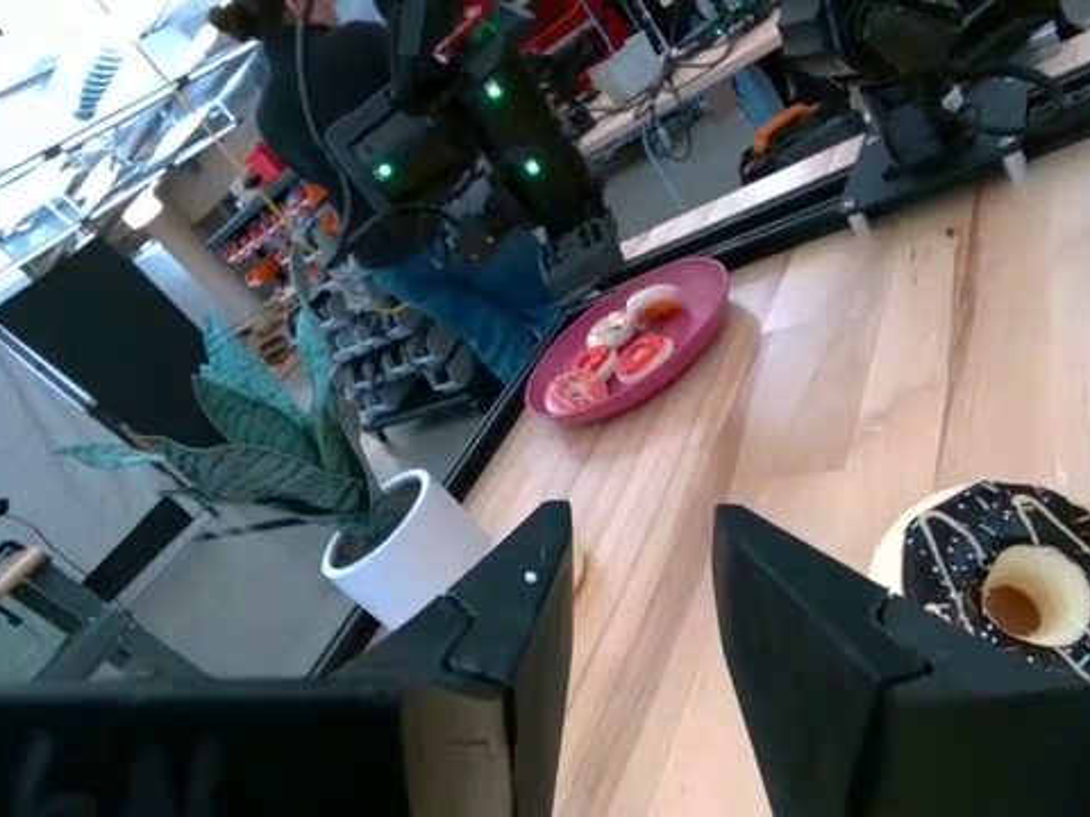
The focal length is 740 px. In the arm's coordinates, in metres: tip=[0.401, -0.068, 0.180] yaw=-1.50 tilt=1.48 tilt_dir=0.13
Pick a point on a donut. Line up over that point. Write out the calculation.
Donut: pixel (993, 554)
Where the gripper would land: below the image
Offset right in the image ≈ 0.063 m
Offset up in the image ≈ 0.092 m
Image right, in the arm's axes = (cos(yaw), sin(yaw)) = (cos(-1.50), sin(-1.50)) = (0.071, -0.997)
Image up, in the arm's axes = (-sin(yaw), cos(yaw)) = (0.997, 0.071)
Move = offset right · image right + offset up · image up = 0.063 · (0.071, -0.997) + 0.092 · (0.997, 0.071) = (0.096, -0.056) m
Target = tip + move = (0.401, -0.068) + (0.096, -0.056) = (0.497, -0.124) m
Distance to move = √(0.096² + (-0.056)²) = 0.111 m
Lined up to begin with (within 0.02 m)? 0.111 ≥ 0.02, so no
